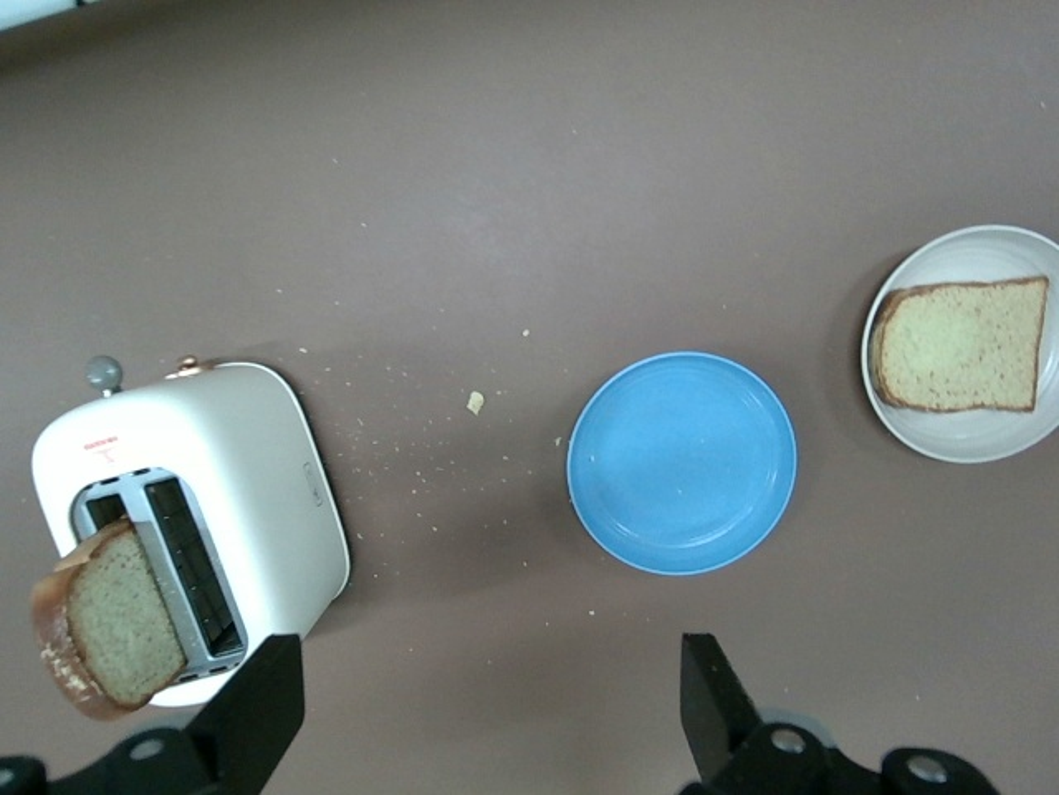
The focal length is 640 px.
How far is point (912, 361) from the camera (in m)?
0.540
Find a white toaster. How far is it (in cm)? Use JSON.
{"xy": [201, 481], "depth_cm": 41.7}
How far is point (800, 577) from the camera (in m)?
0.596
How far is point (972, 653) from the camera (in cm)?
60.6
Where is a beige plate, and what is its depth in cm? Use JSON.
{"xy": [960, 434], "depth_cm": 56.2}
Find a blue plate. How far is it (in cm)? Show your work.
Pixel: (682, 466)
Endpoints: (577, 515), (784, 412)
Apparent size = √((784 − 577)² + (515 − 412)²) = 231 px
True size ≈ 20.0 cm
Depth = focal length × true size / apparent size = 640 × 20.0 / 231 = 55.4 cm
